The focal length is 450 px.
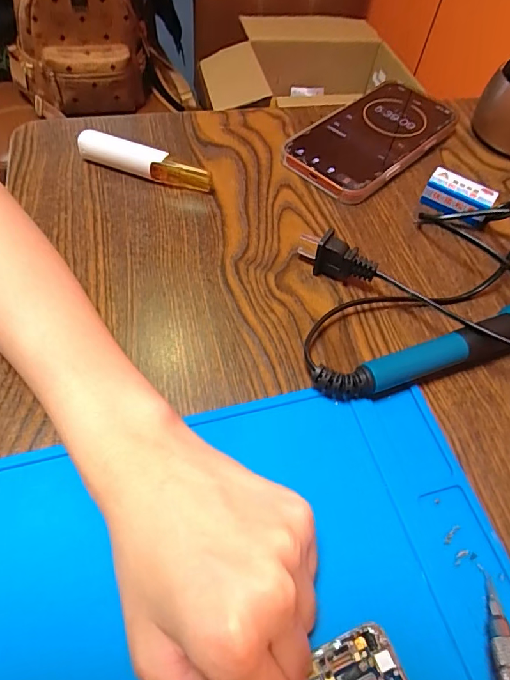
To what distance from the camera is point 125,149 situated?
13.09 inches

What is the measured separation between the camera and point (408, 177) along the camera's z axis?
0.373 m

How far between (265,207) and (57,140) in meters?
0.178

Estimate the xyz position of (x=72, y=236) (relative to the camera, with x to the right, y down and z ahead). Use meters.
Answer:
(-0.123, -0.070, 0.305)

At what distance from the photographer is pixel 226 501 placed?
17.3cm

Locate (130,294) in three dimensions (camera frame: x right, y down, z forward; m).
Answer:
(-0.077, -0.028, 0.281)

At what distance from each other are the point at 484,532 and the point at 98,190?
32.6 cm

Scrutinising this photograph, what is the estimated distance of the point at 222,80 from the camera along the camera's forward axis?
945 millimetres

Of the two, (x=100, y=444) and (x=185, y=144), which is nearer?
(x=100, y=444)

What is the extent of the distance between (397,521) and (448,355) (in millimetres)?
94

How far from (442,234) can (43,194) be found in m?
0.291

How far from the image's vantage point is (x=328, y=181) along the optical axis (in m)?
0.345

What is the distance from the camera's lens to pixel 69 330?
0.216 meters

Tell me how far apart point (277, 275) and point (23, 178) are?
202mm

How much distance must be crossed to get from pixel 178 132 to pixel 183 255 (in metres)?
0.143

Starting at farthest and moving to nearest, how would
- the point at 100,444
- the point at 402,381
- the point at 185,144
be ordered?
1. the point at 185,144
2. the point at 402,381
3. the point at 100,444

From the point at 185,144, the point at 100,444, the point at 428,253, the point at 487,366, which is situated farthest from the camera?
the point at 185,144

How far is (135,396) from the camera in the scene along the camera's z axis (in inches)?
7.91

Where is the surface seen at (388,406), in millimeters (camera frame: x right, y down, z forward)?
(74, 37, 250)

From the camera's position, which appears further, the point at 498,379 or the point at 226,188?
the point at 226,188

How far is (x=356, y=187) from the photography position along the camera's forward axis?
341mm

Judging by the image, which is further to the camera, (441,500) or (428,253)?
(428,253)

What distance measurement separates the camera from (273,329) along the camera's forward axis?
0.902ft
